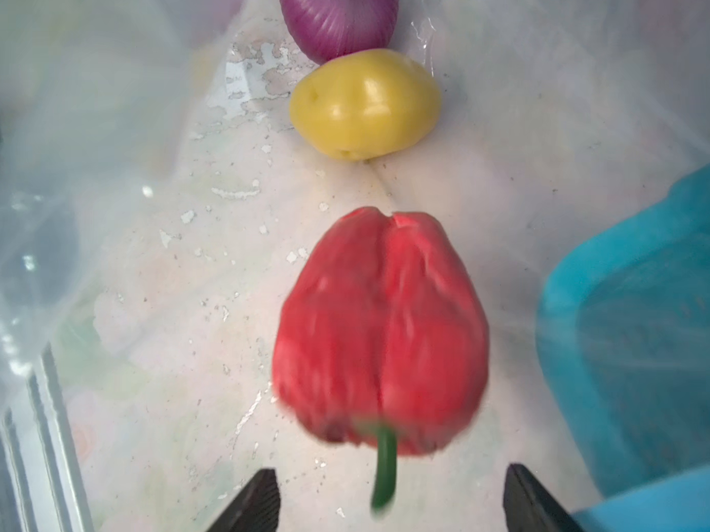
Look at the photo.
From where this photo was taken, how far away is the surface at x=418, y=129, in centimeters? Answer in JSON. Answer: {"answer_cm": 20.4}
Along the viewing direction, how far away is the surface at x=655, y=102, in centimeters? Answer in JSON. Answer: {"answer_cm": 20.6}
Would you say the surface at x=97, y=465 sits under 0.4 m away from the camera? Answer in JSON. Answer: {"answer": true}
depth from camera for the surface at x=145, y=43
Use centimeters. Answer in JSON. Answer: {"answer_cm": 31.8}
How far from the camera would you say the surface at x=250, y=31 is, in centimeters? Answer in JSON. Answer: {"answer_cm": 29.3}
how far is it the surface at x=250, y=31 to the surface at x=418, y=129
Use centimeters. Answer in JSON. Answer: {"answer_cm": 17.7}
